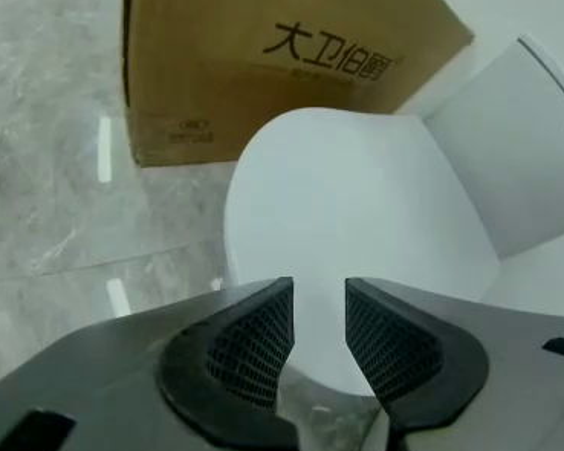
<question>what depth is the toilet lid located at 335,207 at</question>
<answer>24.5 cm.</answer>
<question>From this vantage point, how far off is the spot at 188,230?</question>
<answer>55.9 cm.</answer>
<question>I'd like the distance from the camera to the spot at 378,173.</question>
<answer>28.6 cm.</answer>
<question>Which is the more faraway one, the spot at 459,19 or the spot at 385,243?</question>
<answer>The spot at 459,19.</answer>
<question>How much distance separates the camera from the spot at 350,194?</question>
<answer>25.8 cm.</answer>
<question>quick check: the spot at 312,236 or the spot at 245,20 closer to cam?</question>
<answer>The spot at 312,236.</answer>
